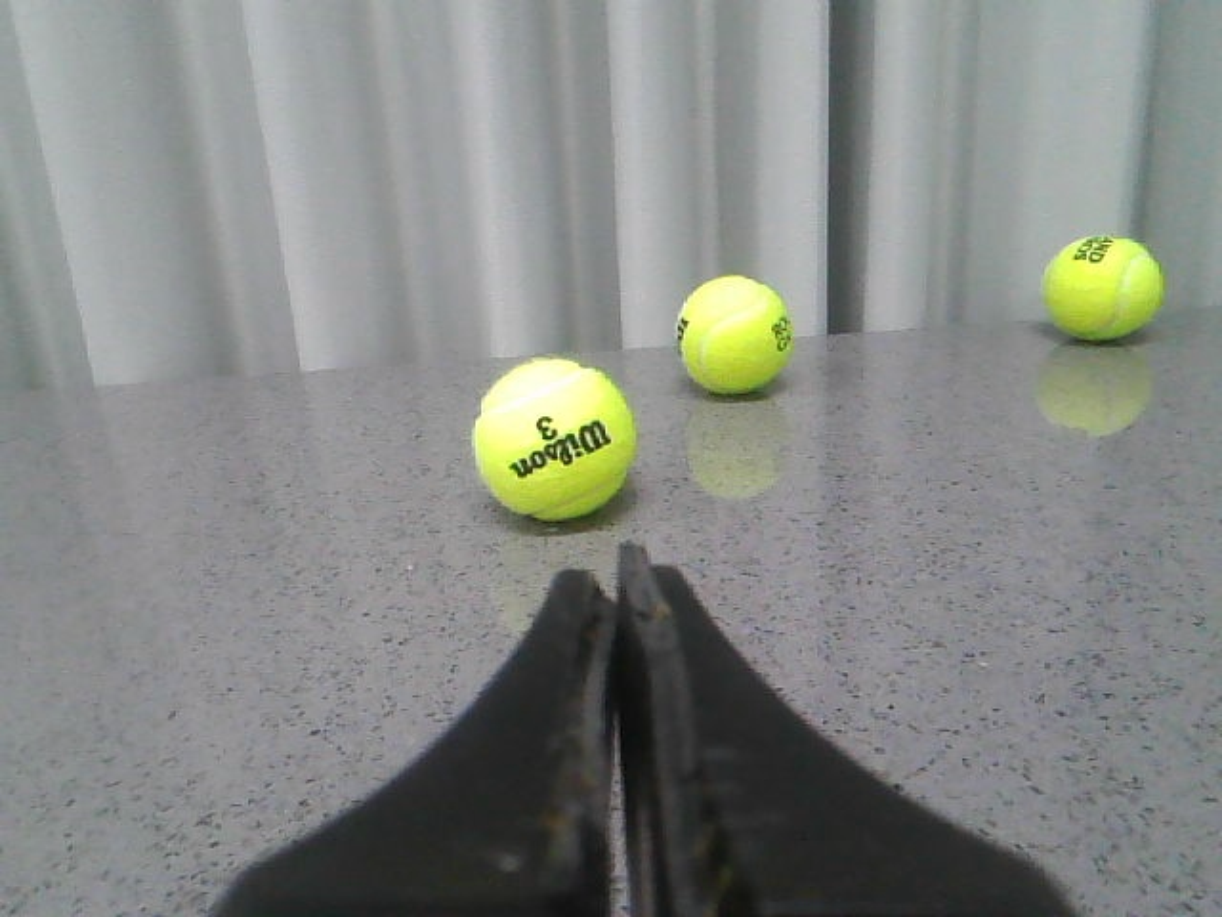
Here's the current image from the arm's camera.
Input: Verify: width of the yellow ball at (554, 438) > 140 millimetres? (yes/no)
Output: No.
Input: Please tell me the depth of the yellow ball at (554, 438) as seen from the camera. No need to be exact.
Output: 0.37 metres.
